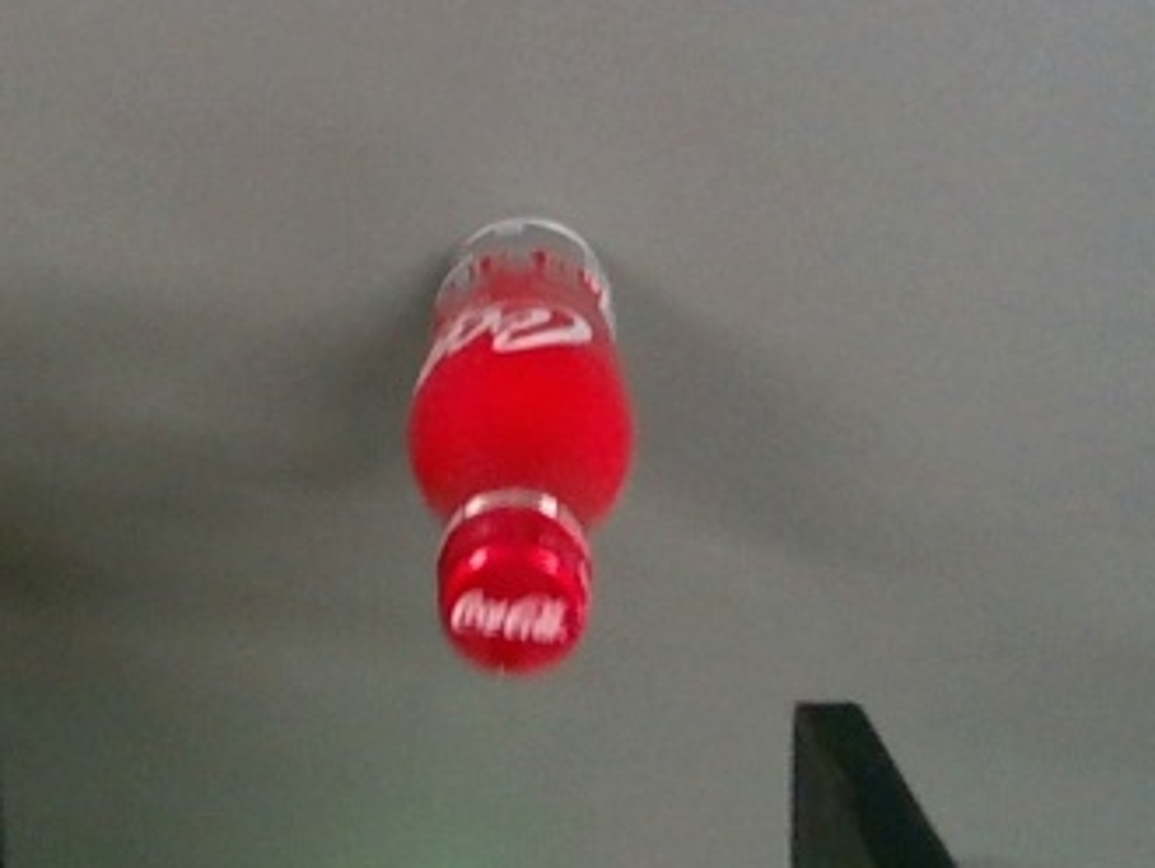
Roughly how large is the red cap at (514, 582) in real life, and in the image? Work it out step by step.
Physical size ≈ 3.2 cm
Edges: (514, 491), (514, 670)
Size in pixels = 670 - 491 = 179 px
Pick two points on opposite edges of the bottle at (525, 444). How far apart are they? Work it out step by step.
Physical size ≈ 4.9 cm
Edges: (411, 444), (631, 444)
Size in pixels = 631 - 411 = 220 px
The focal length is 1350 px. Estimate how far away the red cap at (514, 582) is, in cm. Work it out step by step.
Distance from the camera = focal length · physical size / size in pixels = 1350 · 3.2 / 179 = 24.1 cm
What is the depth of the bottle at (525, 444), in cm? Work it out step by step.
Distance from the camera = focal length · physical size / size in pixels = 1350 · 4.9 / 220 = 30.1 cm
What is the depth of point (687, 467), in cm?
43.0
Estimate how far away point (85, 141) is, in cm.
41.0
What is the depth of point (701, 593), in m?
0.442
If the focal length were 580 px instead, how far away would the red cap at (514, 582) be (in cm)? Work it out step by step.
Distance from the camera = focal length · physical size / size in pixels = 580 · 3.2 / 179 = 10.4 cm
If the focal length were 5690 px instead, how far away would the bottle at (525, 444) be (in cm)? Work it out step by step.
Distance from the camera = focal length · physical size / size in pixels = 5690 · 4.9 / 220 = 126.7 cm
